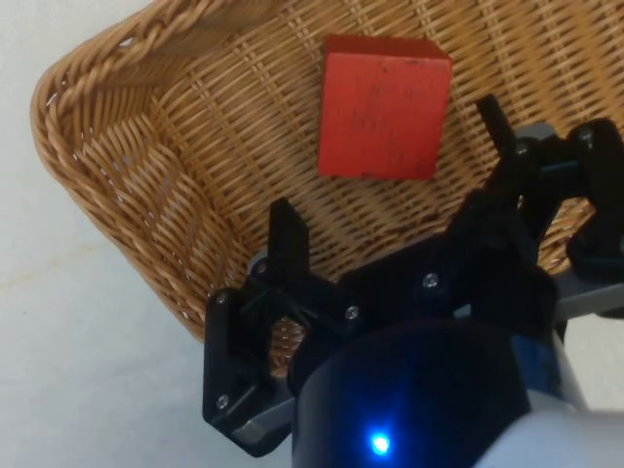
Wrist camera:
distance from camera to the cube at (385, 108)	24cm
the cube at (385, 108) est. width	5cm
